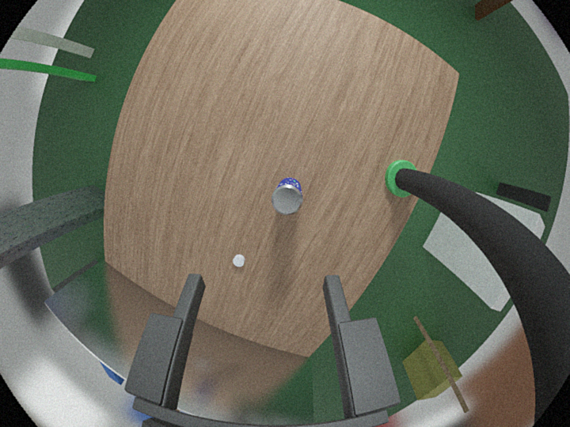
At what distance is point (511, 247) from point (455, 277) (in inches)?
88.81

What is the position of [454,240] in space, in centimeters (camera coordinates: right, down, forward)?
(123.8, 20.0, 111.9)

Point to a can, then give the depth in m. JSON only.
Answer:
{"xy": [287, 197], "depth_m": 0.337}

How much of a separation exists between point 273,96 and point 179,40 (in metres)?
0.35

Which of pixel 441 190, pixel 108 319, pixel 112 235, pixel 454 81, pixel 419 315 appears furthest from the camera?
pixel 419 315

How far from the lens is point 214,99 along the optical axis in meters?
0.42

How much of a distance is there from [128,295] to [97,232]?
1.96 metres

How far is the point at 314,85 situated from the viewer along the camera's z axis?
0.40 metres

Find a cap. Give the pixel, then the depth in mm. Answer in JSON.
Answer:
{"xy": [238, 260], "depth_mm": 510}

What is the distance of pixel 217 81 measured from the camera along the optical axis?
403 millimetres

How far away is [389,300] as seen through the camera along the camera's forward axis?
5.304ft

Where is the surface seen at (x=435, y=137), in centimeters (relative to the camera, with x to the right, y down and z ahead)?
(39.3, -19.8, 40.5)

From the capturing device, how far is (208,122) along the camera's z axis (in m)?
0.43

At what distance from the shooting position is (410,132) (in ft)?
1.34

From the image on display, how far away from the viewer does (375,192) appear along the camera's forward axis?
45.7 cm

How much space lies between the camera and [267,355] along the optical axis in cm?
58.3

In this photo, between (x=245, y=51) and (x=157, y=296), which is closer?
(x=245, y=51)

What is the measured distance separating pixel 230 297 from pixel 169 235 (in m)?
0.26

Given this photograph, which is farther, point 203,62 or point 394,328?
point 394,328
